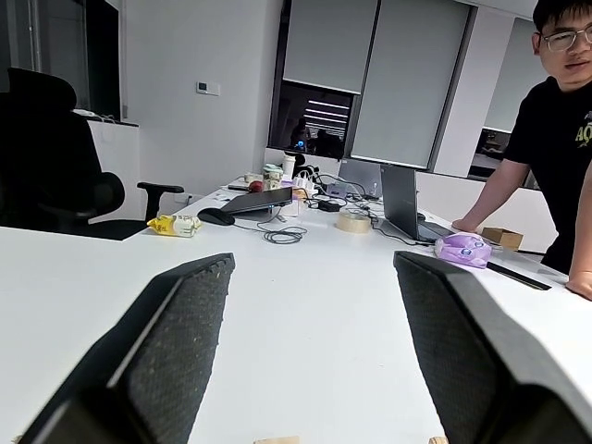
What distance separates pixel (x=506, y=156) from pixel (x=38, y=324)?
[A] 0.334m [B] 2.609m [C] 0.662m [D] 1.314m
D
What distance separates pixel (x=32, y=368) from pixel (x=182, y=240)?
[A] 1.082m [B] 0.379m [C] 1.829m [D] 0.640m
B
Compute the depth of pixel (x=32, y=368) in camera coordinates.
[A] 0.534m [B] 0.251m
B
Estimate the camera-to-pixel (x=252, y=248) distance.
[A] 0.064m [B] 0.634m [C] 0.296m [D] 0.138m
B
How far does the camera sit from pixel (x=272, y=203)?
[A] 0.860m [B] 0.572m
A
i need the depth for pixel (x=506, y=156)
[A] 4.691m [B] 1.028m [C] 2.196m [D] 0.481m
B
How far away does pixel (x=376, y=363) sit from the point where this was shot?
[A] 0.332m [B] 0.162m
A
